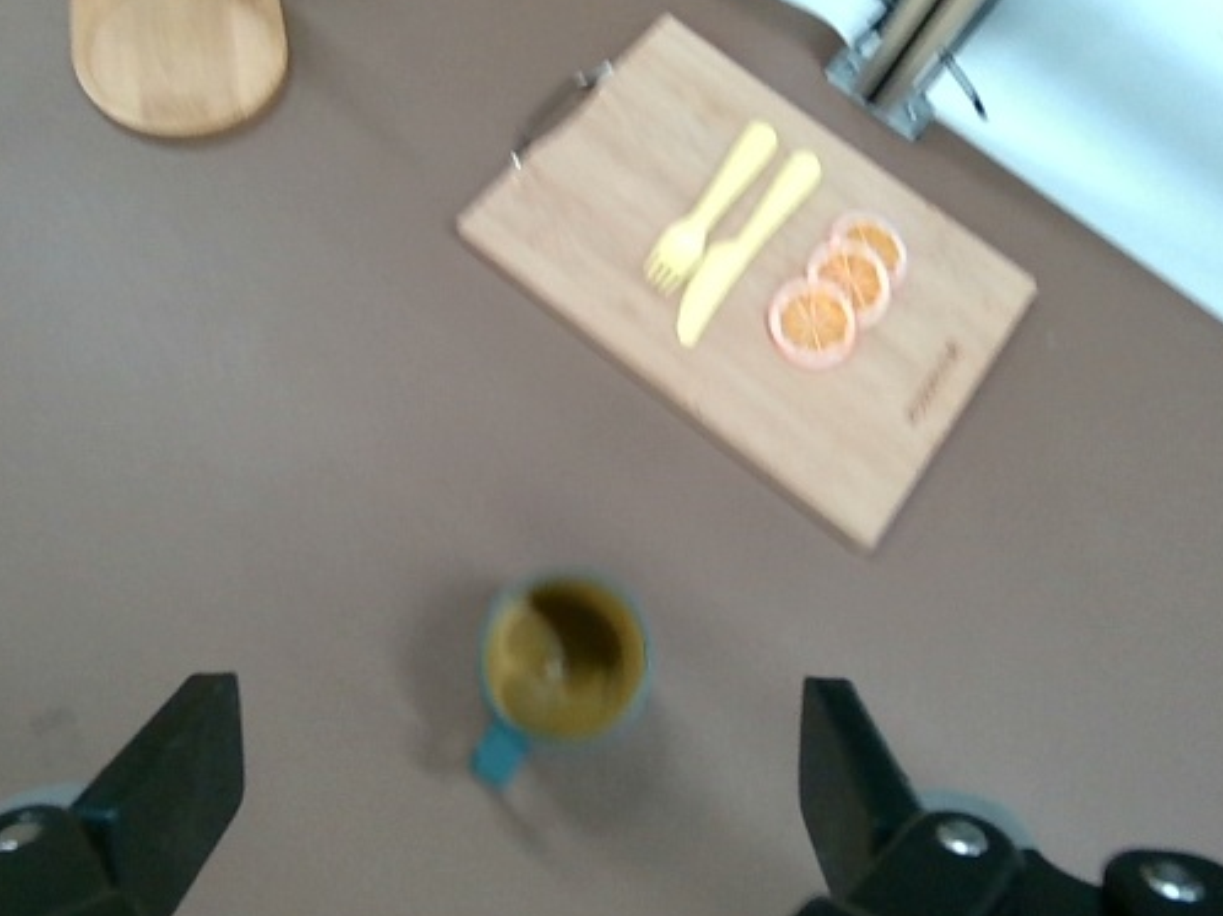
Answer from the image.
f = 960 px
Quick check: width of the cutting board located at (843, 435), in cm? roughly 32.5 centimeters
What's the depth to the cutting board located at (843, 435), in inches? 23.5 inches from the camera.
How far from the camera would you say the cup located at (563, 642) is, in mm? The depth is 529 millimeters.
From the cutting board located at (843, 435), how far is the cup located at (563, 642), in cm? They're about 21.7 centimeters apart.
